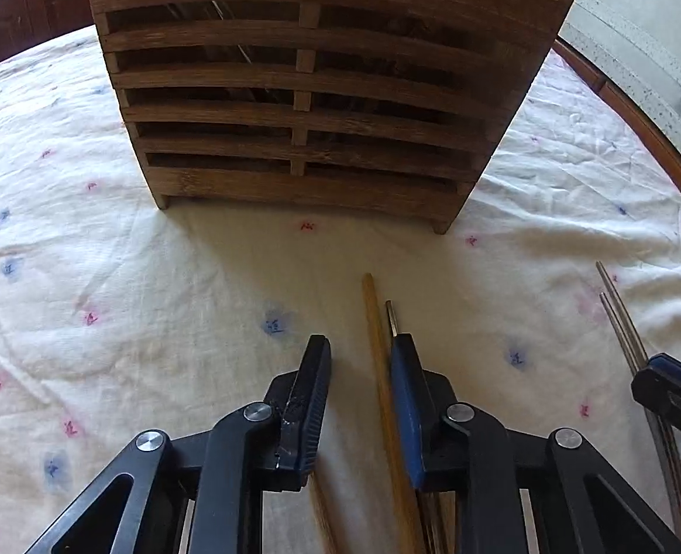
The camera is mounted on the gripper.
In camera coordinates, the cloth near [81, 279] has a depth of 12.7 centimetres.
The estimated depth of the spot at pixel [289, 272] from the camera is 14.4 centimetres.
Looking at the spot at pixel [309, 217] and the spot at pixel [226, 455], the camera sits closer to the spot at pixel [226, 455].
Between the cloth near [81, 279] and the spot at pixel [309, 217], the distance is 10.7 centimetres.
